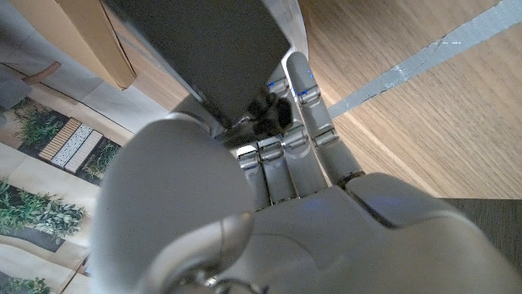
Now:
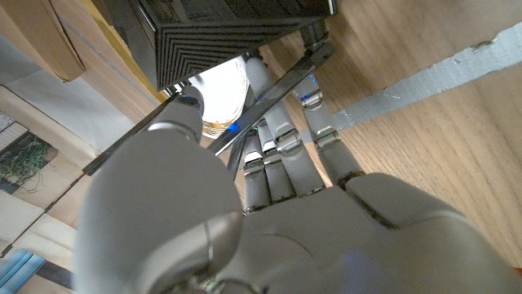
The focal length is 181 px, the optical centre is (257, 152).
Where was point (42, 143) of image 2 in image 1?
[114, 144]
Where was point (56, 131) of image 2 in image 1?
[122, 133]
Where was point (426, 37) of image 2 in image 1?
out of view
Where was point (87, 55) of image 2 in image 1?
[139, 63]
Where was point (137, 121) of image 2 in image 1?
hidden
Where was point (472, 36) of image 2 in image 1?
out of view
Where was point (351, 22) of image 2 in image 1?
out of view
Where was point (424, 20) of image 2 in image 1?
out of view
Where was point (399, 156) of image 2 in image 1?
[458, 102]
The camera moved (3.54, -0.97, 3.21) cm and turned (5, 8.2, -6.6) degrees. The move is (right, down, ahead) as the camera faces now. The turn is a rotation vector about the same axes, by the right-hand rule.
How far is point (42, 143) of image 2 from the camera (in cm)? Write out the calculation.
Match in image 1: (114, 144)
Lens distortion: small
Corrected for the turn = (114, 144) rotated by (-5, -8.2, 6.6) degrees = (68, 140)
Parallax in x = 68 - 42 = 26 px
Pixels from centre = 68 - 257 = -189 px
Depth = (focal length * move right - pixels from centre * move ahead) / parallax = (181 * 3.54 - (-189) * 3.21) / 26 = (640.74 - (-606.69)) / 26 = 1247.43 / 26 = 48.0 cm
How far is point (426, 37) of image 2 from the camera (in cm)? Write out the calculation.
Match in image 1: out of view, so can't triangulate
Depth: about 10.2 cm
